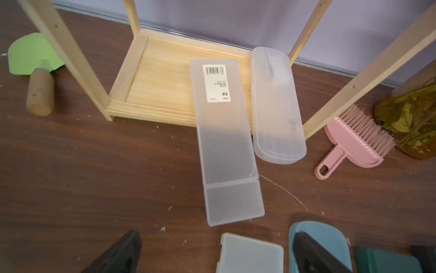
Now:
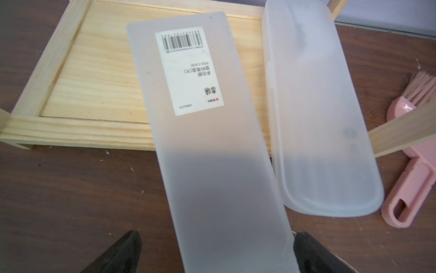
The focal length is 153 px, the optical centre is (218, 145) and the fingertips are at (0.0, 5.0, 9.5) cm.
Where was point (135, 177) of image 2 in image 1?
[174, 141]
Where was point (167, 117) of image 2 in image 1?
[203, 102]
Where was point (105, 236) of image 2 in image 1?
[158, 170]
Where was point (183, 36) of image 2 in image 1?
[215, 68]
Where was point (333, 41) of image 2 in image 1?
[289, 75]
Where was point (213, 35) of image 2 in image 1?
[229, 70]
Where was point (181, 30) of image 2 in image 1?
[214, 65]
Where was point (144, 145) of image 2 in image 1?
[184, 121]
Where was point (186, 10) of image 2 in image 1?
[205, 49]
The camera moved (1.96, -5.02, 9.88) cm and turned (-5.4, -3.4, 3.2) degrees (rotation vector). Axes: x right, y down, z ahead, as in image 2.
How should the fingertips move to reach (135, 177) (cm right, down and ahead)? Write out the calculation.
Match in image 1: (174, 141)
Lens distortion: small
Without the rotation = (174, 141) rotated by (5.4, 3.4, -3.2) degrees = (183, 129)
Shift in x = 183 - 135 = 48 px
Pixels from centre = 183 - 218 = -35 px
Depth = (focal length * move right - pixels from centre * move ahead) / shift = (153 * 1.96 - (-35) * 9.88) / 48 = (299.88 - (-345.8)) / 48 = 645.68 / 48 = 13.5 cm
Right of the camera: about -7.3 cm
Down from the camera: about 2.6 cm
From the fingertips = (right, down, depth) - fingertips = (-7.3, 2.6, 13.5) - (0.0, 5.0, 9.5) = (-7.3, -2.4, 4.0) cm
Would closing now pinch that exact spot? no
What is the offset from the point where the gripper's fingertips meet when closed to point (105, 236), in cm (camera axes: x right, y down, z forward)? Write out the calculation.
Match in image 1: (158, 170)
Lens distortion: small
Without the rotation = (158, 170) rotated by (5.4, 3.4, -3.2) degrees = (170, 158)
Shift in y = 158 - 236 = -78 px
Pixels from centre = 158 - 145 = 13 px
Depth = (focal length * move down - pixels from centre * move ahead) / shift = (153 * (-5.02) - 13 * 9.88) / (-78) = (-768.06 - 128.44) / (-78) = -896.5 / (-78) = 11.5 cm
Right of the camera: about -8.5 cm
Down from the camera: about 6.4 cm
From the fingertips = (right, down, depth) - fingertips = (-8.5, 6.4, 11.5) - (0.0, 5.0, 9.5) = (-8.5, 1.4, 2.0) cm
Would closing now pinch that exact spot? no
